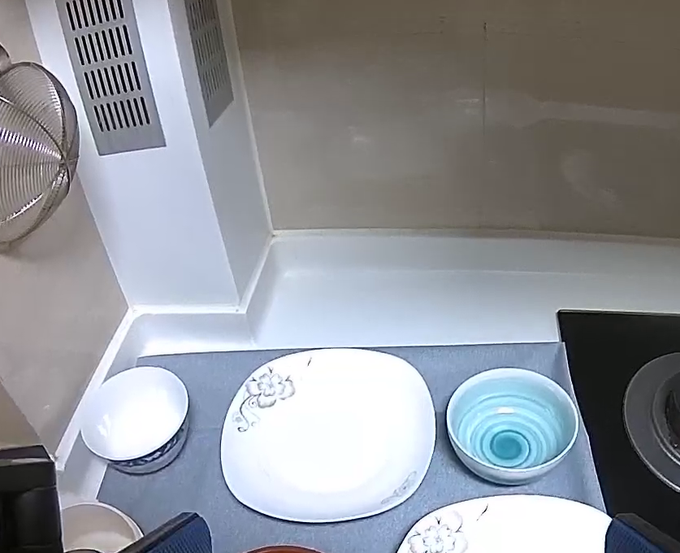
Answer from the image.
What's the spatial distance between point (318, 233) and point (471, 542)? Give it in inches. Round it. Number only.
18
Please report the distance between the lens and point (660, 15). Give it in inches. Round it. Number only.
21
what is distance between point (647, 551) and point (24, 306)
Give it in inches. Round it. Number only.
21
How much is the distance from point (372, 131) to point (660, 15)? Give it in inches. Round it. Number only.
14
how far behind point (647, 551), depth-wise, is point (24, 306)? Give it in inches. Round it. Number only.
16
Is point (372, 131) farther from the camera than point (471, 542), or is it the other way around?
point (372, 131)
